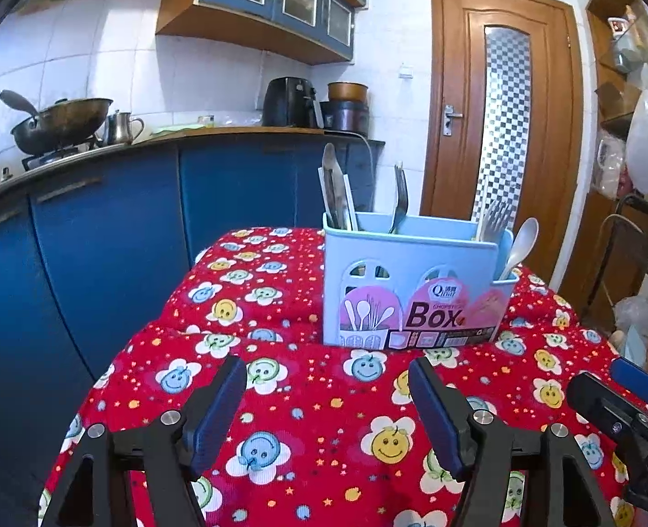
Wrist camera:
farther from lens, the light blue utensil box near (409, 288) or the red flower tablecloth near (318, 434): The light blue utensil box.
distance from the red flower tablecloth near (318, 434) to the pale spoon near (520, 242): 264 millimeters.
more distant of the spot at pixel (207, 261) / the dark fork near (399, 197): The spot at pixel (207, 261).
